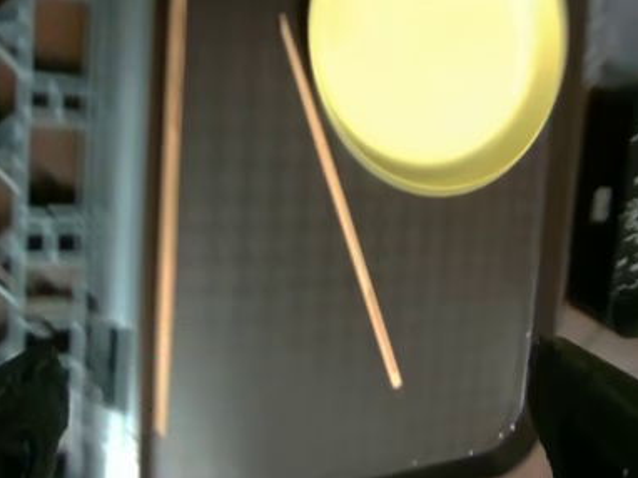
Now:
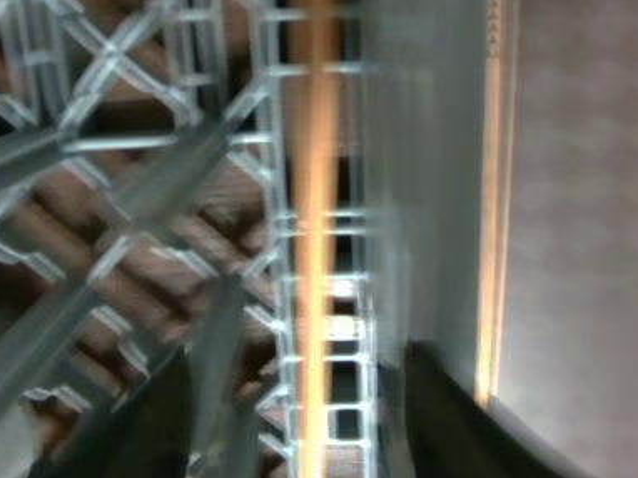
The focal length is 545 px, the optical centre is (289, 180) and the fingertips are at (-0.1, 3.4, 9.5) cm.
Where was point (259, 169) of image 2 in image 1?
[10, 181]
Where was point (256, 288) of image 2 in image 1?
out of view
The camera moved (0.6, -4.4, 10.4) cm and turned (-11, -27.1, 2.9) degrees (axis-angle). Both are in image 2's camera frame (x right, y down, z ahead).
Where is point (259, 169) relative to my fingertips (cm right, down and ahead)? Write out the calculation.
In image 1: (10, 181)
Lens distortion: small
With the camera's turn undone = (10, 181) rotated by (11, 27.1, -2.9) degrees = (285, 86)
Shift in y = 86 - 169 = -83 px
Pixels from centre = 86 - 180 = -94 px
Depth = (focal length * move down - pixels from centre * move ahead) / shift = (545 * (-4.4) - (-94) * 10.4) / (-83) = (-2398 - (-977.6)) / (-83) = -1420.4 / (-83) = 17.1 cm
Right of the camera = (x - centre x) * depth / focal length = (259 - 289) * 17.1 / 545 = -0.9 cm
Down from the camera = (y - centre y) * depth / focal length = (169 - 180) * 17.1 / 545 = -0.3 cm
Offset = (right, down, depth) - fingertips = (-0.9, -0.3, 17.1) - (-0.1, 3.4, 9.5) = (-0.8, -3.7, 7.6) cm
Between the fingers? no
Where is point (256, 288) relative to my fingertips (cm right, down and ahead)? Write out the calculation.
In image 1: out of view, so can't triangulate
Estimated depth ≈ 18.9 cm
Right of the camera = (x - centre x) * depth / focal length = (256 - 289) * 18.9 / 545 = -1.1 cm
Down from the camera = (y - centre y) * depth / focal length = (288 - 180) * 18.9 / 545 = 3.7 cm
Offset = (right, down, depth) - fingertips = (-1.1, 3.7, 18.9) - (-0.1, 3.4, 9.5) = (-1.0, 0.3, 9.4) cm
Between the fingers? no
